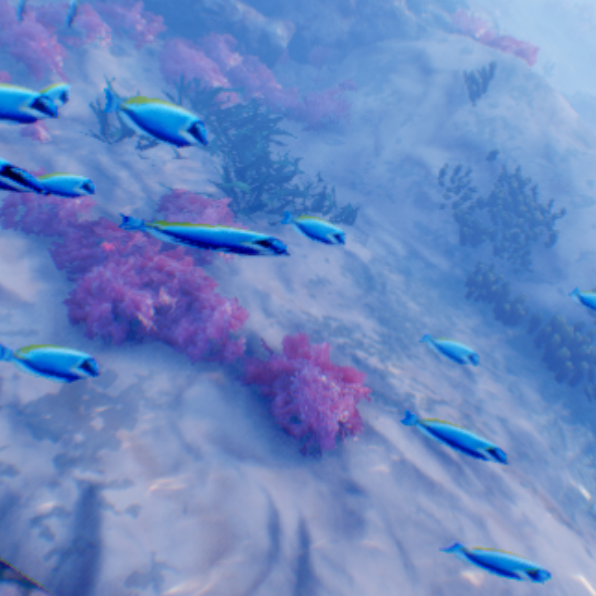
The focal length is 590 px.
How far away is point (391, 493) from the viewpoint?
663 cm

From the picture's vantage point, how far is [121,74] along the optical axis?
36.8 feet

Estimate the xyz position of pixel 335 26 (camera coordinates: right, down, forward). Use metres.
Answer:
(0.95, -6.93, 14.13)

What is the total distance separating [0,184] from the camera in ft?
7.92

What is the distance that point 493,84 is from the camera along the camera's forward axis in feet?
42.7

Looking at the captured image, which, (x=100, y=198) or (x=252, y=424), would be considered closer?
(x=252, y=424)

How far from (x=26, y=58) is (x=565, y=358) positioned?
10454 mm

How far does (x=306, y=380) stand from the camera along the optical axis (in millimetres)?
7169

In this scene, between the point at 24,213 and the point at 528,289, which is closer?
the point at 24,213

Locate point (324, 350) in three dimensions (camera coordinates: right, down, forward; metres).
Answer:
(0.35, 0.58, 7.45)

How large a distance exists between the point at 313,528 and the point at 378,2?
42.5 ft

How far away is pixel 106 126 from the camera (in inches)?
391

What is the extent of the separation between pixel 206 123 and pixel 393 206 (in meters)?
4.26

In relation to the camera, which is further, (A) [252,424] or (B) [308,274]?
(B) [308,274]

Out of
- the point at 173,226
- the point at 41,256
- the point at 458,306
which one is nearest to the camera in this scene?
the point at 173,226

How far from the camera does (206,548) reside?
5.72m

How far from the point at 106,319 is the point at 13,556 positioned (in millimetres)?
2531

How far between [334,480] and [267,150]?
7.72 metres

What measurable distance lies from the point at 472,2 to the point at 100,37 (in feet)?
38.1

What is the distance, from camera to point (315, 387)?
7.00 m

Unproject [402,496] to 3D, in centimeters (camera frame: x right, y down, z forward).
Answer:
(112, 201, 665)

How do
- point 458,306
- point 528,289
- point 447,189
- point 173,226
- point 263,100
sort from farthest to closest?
1. point 263,100
2. point 447,189
3. point 528,289
4. point 458,306
5. point 173,226

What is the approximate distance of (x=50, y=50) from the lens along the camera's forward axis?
998 centimetres
